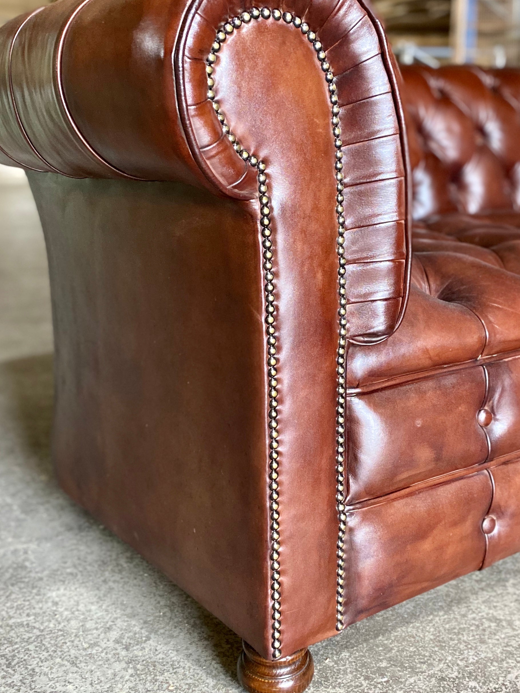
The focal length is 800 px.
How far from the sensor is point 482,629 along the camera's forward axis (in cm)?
109

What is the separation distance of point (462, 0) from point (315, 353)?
13.3 ft

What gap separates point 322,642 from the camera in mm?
1088

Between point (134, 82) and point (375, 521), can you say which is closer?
point (134, 82)

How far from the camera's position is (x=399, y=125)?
869 millimetres

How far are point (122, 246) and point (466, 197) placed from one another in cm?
107

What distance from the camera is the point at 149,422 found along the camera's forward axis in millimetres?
1069

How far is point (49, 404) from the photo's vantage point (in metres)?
2.04

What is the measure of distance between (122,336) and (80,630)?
1.33 ft

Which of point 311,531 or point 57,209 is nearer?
point 311,531

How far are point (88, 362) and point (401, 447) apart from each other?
0.53m

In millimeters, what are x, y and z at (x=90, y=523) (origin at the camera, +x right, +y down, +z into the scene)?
(-295, 308, 1440)

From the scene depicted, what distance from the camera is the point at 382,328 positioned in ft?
2.98

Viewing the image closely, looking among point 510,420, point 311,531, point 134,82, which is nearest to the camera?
point 134,82

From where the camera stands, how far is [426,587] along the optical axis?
1.03m

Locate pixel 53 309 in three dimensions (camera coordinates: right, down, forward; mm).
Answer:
(-359, -66, 1420)

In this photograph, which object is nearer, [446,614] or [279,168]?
[279,168]

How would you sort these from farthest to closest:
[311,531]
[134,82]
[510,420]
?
[510,420] > [311,531] > [134,82]

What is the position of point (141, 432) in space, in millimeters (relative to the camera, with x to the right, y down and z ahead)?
(-158, 114, 1094)

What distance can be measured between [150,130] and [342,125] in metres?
0.21

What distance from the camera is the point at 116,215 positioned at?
1.05m

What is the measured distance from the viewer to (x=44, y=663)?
1058mm

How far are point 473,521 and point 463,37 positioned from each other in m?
3.85
